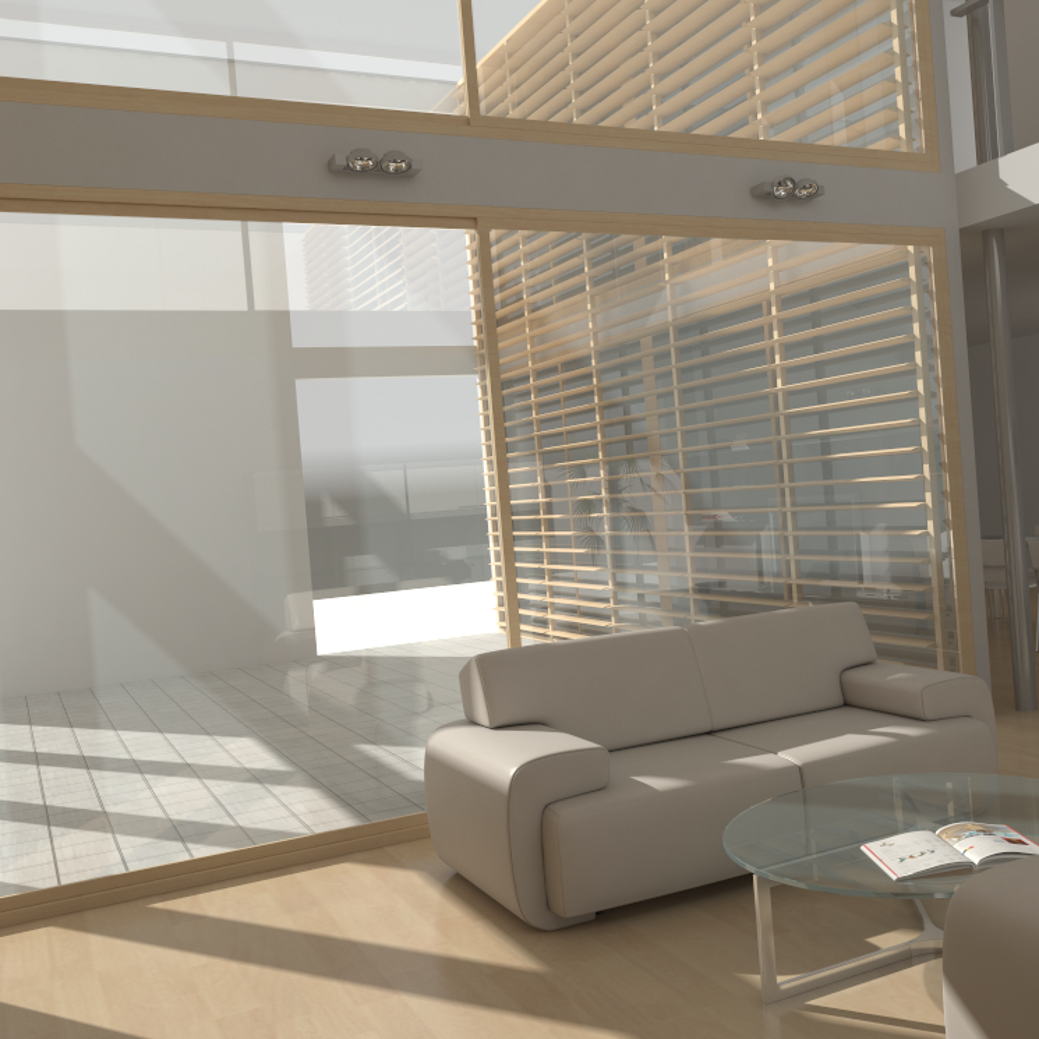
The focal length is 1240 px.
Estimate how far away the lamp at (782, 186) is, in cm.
614.4
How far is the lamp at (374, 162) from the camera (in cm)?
511.9
